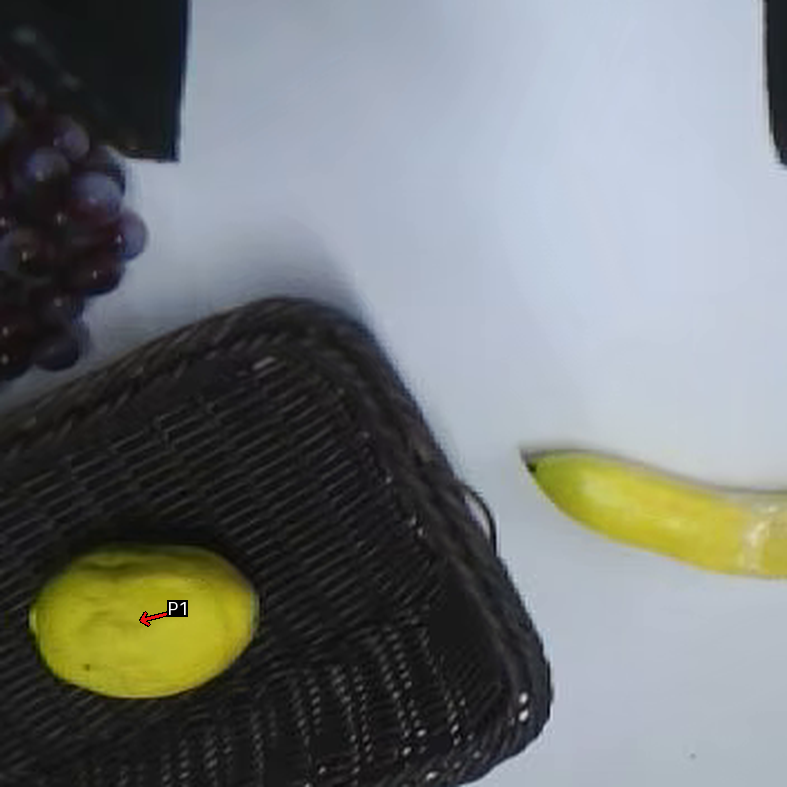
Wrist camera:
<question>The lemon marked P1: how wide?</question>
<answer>6.0 centimeters</answer>
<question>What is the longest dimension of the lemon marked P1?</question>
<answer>8.8 centimeters</answer>
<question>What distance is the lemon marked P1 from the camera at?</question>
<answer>43.2 centimeters</answer>
